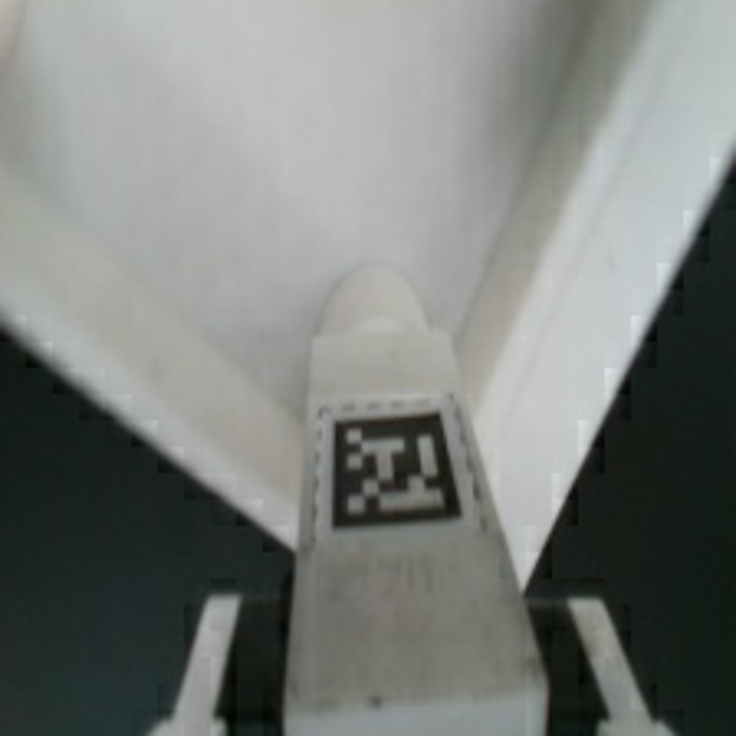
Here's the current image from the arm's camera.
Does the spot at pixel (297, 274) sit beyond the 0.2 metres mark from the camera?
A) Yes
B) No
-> B)
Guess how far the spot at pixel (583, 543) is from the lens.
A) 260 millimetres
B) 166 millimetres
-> B)
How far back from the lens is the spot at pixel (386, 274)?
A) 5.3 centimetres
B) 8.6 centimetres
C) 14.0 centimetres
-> C)
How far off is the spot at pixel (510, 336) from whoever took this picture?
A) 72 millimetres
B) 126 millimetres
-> B)
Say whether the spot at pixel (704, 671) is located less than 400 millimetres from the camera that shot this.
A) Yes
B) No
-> A)
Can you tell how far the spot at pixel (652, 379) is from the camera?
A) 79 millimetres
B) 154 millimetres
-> B)
